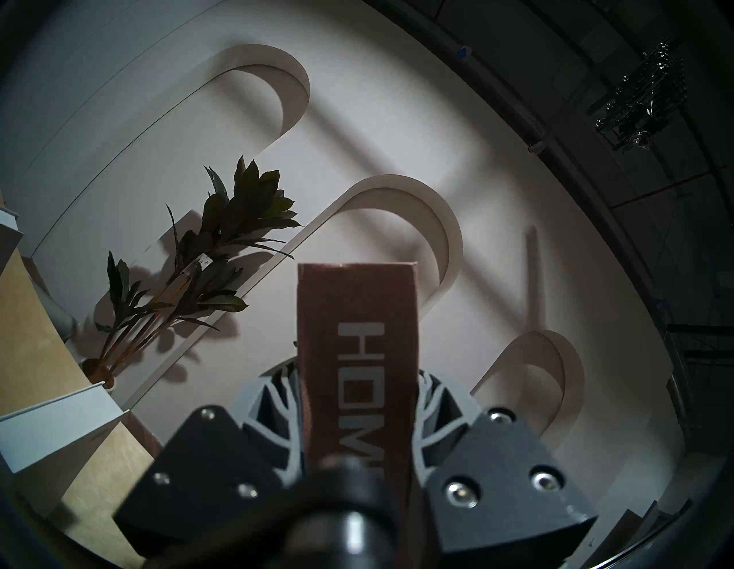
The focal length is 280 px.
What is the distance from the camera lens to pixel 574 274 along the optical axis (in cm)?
170.0

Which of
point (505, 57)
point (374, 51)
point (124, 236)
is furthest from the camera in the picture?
point (505, 57)

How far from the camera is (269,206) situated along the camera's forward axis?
1.184 meters

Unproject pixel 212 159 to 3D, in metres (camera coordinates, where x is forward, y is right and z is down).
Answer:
(1.624, -0.910, -0.763)

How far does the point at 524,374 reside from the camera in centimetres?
178.1

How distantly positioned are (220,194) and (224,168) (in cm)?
51.6

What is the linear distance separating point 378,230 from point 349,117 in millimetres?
687

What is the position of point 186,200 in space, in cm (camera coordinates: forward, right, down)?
(156.9, -103.2, -49.2)

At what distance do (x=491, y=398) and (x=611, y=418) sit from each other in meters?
1.000

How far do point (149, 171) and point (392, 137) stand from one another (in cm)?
152.1

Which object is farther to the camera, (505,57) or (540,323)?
(505,57)

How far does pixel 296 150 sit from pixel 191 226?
0.702 metres

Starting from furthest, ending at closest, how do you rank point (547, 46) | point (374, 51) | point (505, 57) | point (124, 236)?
1. point (505, 57)
2. point (547, 46)
3. point (374, 51)
4. point (124, 236)

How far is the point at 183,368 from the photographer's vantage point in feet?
4.898

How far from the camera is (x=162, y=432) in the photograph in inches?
56.15

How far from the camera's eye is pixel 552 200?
1.734 meters

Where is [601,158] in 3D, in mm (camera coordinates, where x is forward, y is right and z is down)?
(2854, 2940, -1503)

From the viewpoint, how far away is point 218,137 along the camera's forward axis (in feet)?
5.394

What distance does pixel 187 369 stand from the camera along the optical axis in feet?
4.911

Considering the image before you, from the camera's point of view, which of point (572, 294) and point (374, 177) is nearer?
point (374, 177)

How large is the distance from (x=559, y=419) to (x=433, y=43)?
2783 mm

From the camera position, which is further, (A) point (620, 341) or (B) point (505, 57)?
(B) point (505, 57)

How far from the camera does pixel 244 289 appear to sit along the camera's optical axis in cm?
150.2
